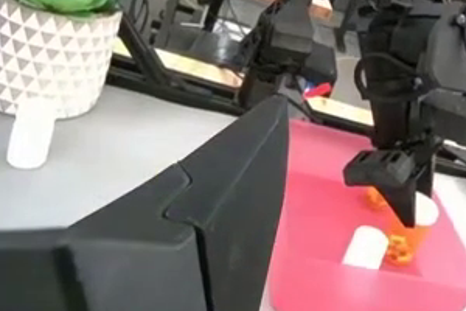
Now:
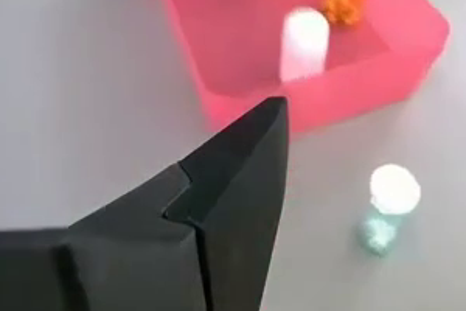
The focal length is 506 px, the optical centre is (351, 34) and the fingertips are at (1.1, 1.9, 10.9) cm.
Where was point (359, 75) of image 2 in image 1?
[401, 283]
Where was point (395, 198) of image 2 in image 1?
out of view
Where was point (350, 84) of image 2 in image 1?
[391, 289]
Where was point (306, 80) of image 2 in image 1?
[360, 268]
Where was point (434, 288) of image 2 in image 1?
out of view
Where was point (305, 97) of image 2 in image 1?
[356, 280]
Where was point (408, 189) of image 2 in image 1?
out of view
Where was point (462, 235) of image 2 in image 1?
out of view
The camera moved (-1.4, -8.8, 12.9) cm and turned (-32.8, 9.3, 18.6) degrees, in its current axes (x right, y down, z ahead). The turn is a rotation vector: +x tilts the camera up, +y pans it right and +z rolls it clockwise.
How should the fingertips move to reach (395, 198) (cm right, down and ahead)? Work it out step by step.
Match in image 1: out of view, so can't triangulate
Estimated depth ≈ 27.2 cm
Right of the camera = (x - centre x) · depth / focal length = (395 - 351) · 27.2 / 506 = 2.4 cm
Down from the camera = (y - centre y) · depth / focal length = (198 - 34) · 27.2 / 506 = 8.8 cm
From the fingertips = (right, down, depth) - fingertips = (2.4, 8.8, 27.2) - (1.1, 1.9, 10.9) = (1.3, 6.9, 16.3) cm
Between the fingers? no
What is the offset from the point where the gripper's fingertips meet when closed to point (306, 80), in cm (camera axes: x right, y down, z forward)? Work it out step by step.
Match in image 1: (360, 268)
Lens distortion: small
Corrected for the turn = (360, 268) rotated by (32.8, -9.3, -18.6) degrees = (302, -33)
Parallax in y = -33 - 80 = -113 px
Pixels from centre = -33 - 34 = -67 px
Depth = (focal length · move down - pixels from centre · move ahead) / parallax = (506 · (-8.8) - (-67) · 12.9) / (-113) = (-4452.8 - (-864.3)) / (-113) = -3588.5 / (-113) = 31.8 cm
Right of the camera = (x - centre x) · depth / focal length = (306 - 351) · 31.8 / 506 = -2.8 cm
Down from the camera = (y - centre y) · depth / focal length = (80 - 34) · 31.8 / 506 = 2.9 cm
From the fingertips = (right, down, depth) - fingertips = (-2.8, 2.9, 31.8) - (1.1, 1.9, 10.9) = (-3.9, 1.0, 20.9) cm
Between the fingers? no
